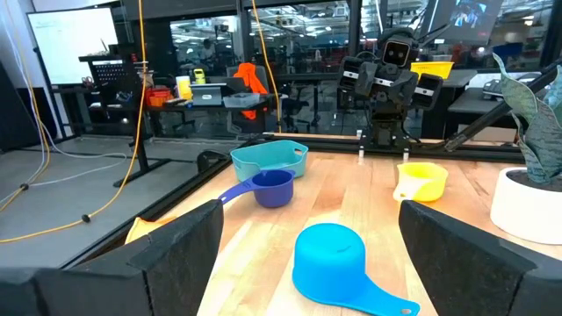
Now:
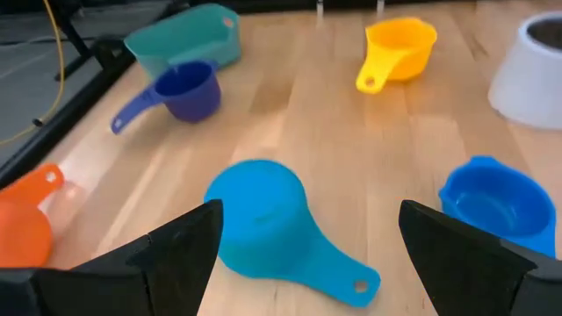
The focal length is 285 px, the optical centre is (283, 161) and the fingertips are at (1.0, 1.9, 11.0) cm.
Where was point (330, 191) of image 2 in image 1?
[377, 260]
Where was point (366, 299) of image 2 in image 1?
out of view
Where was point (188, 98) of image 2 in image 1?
[275, 190]
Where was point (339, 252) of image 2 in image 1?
[387, 293]
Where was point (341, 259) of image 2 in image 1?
[389, 295]
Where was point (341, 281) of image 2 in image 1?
[390, 309]
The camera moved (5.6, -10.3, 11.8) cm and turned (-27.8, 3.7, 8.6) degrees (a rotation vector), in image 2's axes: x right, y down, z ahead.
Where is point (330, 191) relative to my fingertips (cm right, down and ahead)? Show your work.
Match in image 1: (377, 260)
Lens distortion: small
Without the rotation = (377, 260) rotated by (27.8, -3.7, -8.6) degrees = (357, 105)
Disparity in y = 105 - 191 = -86 px
Pixels from centre = 105 - 161 = -56 px
Depth = (focal length * move down - pixels from centre * move ahead) / disparity = (285 * (-10.3) - (-56) * 11.8) / (-86) = (-2935.5 - (-660.8)) / (-86) = -2274.7 / (-86) = 26.4 cm
Right of the camera = (x - centre x) * depth / focal length = (330 - 283) * 26.4 / 285 = 4.4 cm
Down from the camera = (y - centre y) * depth / focal length = (191 - 161) * 26.4 / 285 = 2.8 cm
Offset = (right, down, depth) - fingertips = (4.4, 2.8, 26.4) - (1.0, 1.9, 11.0) = (3.4, 0.9, 15.4) cm
If I closed now, would that point be between the fingertips? no
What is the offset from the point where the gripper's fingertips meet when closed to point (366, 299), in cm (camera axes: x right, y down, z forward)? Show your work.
Match in image 1: out of view, so can't triangulate
Estimated depth ~ 18.9 cm
Right of the camera = (x - centre x) * depth / focal length = (366 - 283) * 18.9 / 285 = 5.5 cm
Down from the camera = (y - centre y) * depth / focal length = (299 - 161) * 18.9 / 285 = 9.2 cm
Offset = (right, down, depth) - fingertips = (5.5, 9.2, 18.9) - (1.0, 1.9, 11.0) = (4.5, 7.3, 7.9) cm
If I closed now, would that point be between the fingertips? no
